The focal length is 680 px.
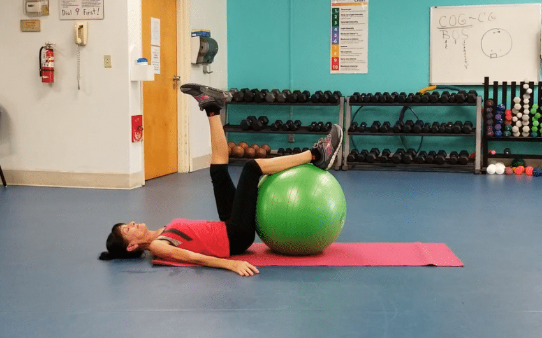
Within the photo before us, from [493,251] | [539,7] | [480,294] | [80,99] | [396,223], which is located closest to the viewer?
[480,294]

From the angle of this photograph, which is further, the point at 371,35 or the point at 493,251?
the point at 371,35

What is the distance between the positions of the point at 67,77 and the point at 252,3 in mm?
3000

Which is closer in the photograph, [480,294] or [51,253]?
[480,294]

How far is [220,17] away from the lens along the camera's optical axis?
8.49 metres

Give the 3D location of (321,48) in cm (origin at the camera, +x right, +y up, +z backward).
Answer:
(64, 152, -846)

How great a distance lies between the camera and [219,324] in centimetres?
276

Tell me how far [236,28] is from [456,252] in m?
5.49

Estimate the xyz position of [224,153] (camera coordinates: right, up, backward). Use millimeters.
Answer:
(-274, 91, -4033)

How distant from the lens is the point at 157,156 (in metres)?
7.24

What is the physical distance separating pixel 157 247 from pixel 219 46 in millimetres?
5230

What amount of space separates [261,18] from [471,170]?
3.22 m

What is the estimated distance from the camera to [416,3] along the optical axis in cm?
813

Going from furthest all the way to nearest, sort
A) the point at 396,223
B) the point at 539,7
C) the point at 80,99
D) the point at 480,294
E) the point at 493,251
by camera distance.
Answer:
1. the point at 539,7
2. the point at 80,99
3. the point at 396,223
4. the point at 493,251
5. the point at 480,294

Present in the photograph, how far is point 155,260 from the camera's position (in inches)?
147

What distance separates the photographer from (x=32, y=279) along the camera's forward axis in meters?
3.45

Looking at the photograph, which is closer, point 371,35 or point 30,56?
point 30,56

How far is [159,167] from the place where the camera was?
287 inches

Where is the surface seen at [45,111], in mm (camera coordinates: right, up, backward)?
(-2172, 560, -6578)

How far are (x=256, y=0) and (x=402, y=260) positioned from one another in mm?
5615

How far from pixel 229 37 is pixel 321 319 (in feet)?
20.9

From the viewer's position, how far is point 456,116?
8145 millimetres

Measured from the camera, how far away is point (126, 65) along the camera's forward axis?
6289 millimetres
